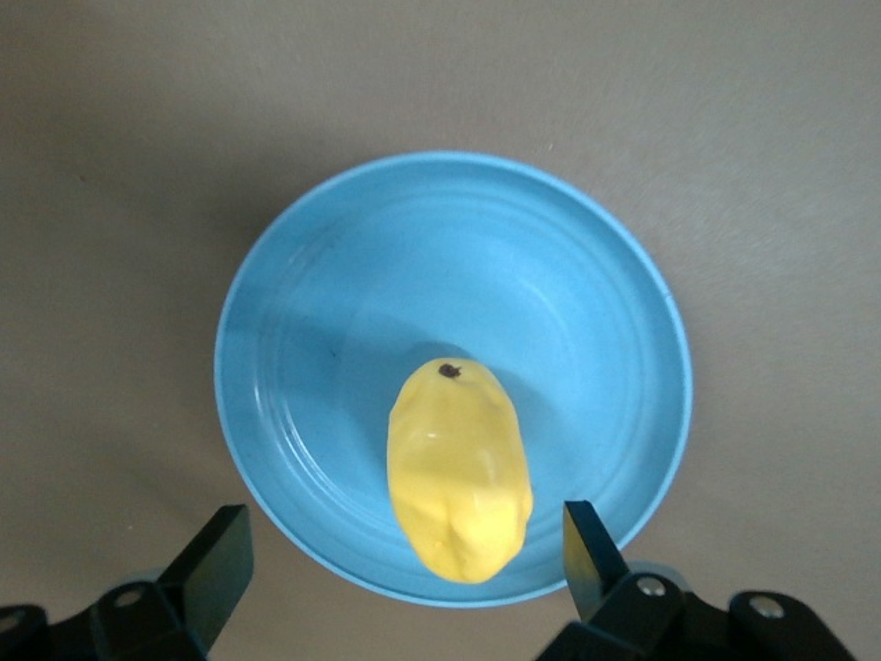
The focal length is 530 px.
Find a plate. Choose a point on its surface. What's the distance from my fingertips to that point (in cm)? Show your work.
Where the fingertips would meet: at (408, 526), depth ≈ 16.4 cm
Plate: at (417, 258), depth ≈ 22.6 cm
Forward = object depth − fingertip depth = 22.6 − 16.4 = 6.2 cm
Right of the fingertips ≈ 0.0 cm
Down from the fingertips ≈ -9.1 cm
Distance = √(forward² + right² + down²) = √(6.2² + 0.0² + (-9.1)²) = 11.0 cm
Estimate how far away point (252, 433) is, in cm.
24.4
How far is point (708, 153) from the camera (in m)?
0.206
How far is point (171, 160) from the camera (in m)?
0.237
